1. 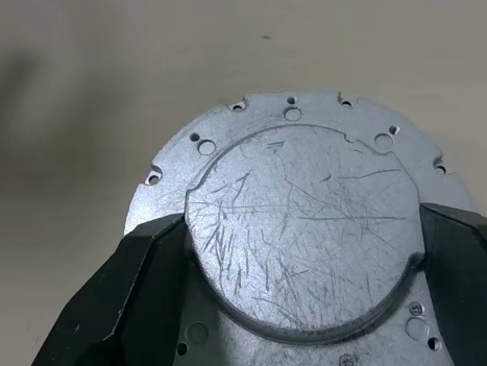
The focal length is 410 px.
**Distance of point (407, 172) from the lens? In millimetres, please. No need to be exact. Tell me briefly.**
The distance between the lens and point (407, 172) is 101 millimetres.

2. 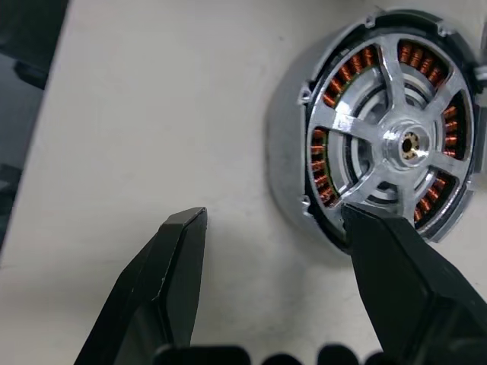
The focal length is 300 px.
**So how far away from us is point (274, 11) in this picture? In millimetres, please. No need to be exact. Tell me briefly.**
The depth of point (274, 11) is 117 millimetres.

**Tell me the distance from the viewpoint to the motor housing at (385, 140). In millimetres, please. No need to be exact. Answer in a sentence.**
The picture puts the motor housing at (385, 140) at a depth of 112 millimetres.

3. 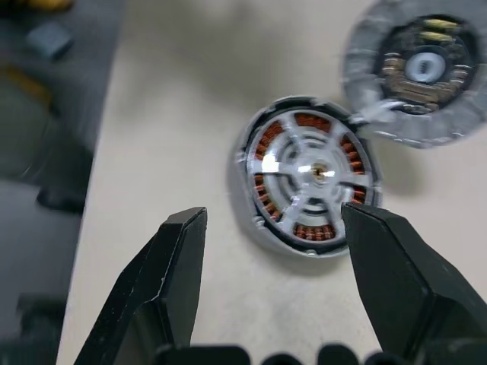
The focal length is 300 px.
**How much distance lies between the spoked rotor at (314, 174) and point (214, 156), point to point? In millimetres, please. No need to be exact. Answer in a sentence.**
The real-world distance between the spoked rotor at (314, 174) and point (214, 156) is approximately 59 millimetres.

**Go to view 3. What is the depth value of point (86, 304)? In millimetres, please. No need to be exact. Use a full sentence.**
The distance from the camera to point (86, 304) comes out to 144 millimetres.

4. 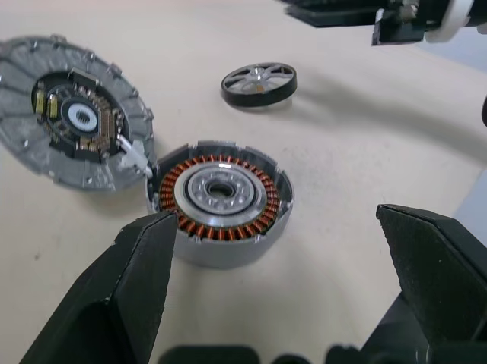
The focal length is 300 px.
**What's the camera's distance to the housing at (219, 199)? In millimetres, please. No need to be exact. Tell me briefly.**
The housing at (219, 199) is at a depth of 180 millimetres.

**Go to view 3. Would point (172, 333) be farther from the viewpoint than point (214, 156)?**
No.

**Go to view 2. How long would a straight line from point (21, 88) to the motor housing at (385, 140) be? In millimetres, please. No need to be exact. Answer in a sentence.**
The Euclidean distance from point (21, 88) to the motor housing at (385, 140) measures 124 millimetres.

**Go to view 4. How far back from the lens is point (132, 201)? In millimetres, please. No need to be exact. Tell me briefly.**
Point (132, 201) appears at a camera distance of 193 millimetres.

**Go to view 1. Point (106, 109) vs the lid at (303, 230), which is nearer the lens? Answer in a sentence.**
Looking at point (106, 109) and the lid at (303, 230), the camera sits closer to the lid at (303, 230).

